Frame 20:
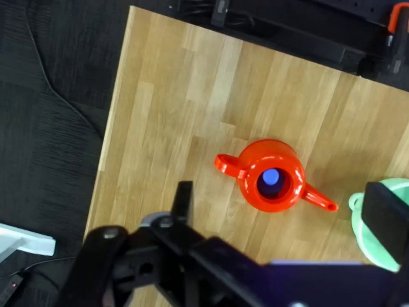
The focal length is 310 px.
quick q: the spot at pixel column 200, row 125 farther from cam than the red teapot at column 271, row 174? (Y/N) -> Y
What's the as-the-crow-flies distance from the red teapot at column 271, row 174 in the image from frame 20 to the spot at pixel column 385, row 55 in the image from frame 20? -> ~24.9 cm
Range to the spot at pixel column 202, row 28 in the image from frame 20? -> ~48.6 cm
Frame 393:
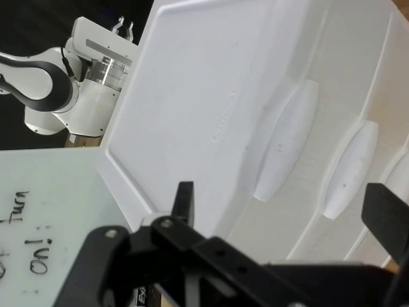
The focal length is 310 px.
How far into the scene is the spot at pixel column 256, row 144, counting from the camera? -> ~21.0 cm
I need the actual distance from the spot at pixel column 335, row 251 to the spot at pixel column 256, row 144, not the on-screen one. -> ~15.4 cm
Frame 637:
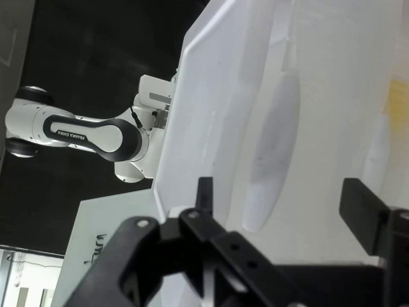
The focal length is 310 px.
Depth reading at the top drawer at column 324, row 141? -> ~20.0 cm
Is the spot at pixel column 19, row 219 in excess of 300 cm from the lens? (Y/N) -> N
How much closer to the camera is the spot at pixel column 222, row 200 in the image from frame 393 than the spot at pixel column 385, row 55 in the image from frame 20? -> 24.1 cm
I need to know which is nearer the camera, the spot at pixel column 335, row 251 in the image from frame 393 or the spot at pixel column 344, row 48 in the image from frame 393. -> The spot at pixel column 344, row 48 in the image from frame 393
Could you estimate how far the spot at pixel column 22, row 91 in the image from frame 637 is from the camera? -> ~95.9 cm
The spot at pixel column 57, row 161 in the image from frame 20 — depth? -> ~139.1 cm
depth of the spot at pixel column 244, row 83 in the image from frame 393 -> ~23.5 cm
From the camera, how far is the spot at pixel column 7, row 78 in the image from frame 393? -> ~66.2 cm
